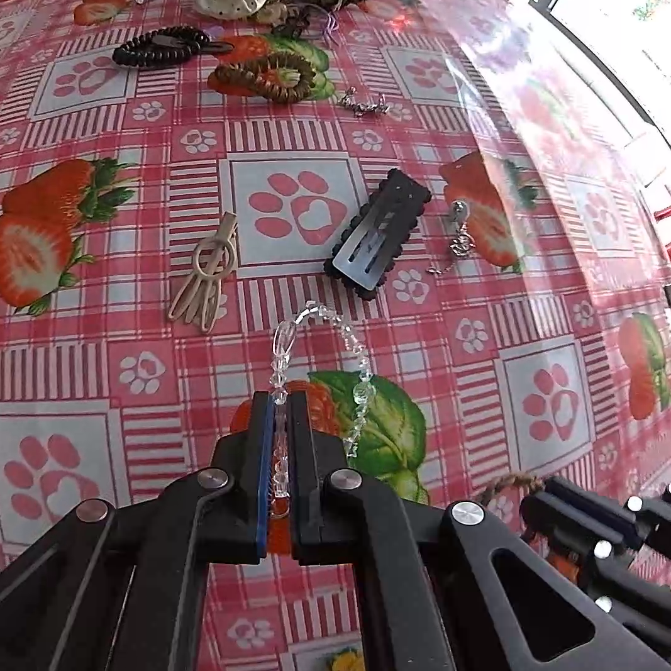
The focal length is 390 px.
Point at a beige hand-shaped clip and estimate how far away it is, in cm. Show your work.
Pixel: (199, 296)
Opposite edges: (188, 322), (235, 216)
Size in the image = sqrt((235 - 188)^2 + (322 - 216)^2) = 116 px
True size ≈ 5.3 cm
Depth = focal length * true size / size in the image = 390 * 5.3 / 116 = 17.8 cm
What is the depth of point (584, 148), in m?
0.256
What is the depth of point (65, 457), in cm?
13.8
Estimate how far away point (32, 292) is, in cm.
15.9
